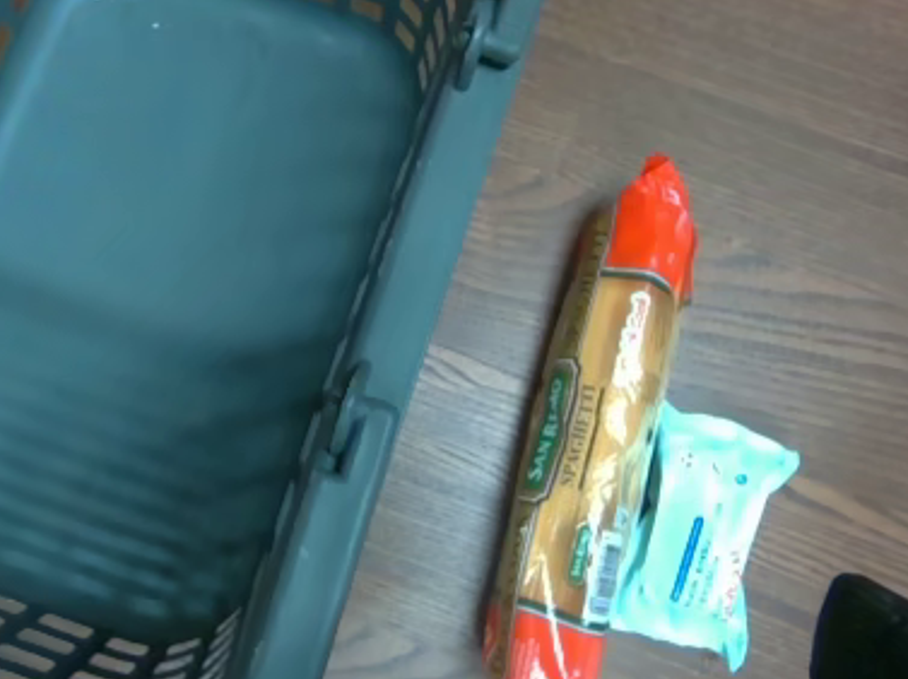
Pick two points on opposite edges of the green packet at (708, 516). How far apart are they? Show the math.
True size ≈ 12.2 cm
Edges: (673, 642), (734, 424)
Size in pixels = √((734 - 673)² + (642 - 424)²) = 226 px
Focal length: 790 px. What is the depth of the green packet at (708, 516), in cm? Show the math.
Distance from the camera = focal length × true size / size in pixels = 790 × 12.2 / 226 = 42.6 cm
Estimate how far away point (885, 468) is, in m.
0.461
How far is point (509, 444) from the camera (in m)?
0.451
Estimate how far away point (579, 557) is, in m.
0.386
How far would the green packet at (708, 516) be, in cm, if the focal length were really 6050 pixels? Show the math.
Distance from the camera = focal length × true size / size in pixels = 6050 × 12.2 / 226 = 326.6 cm
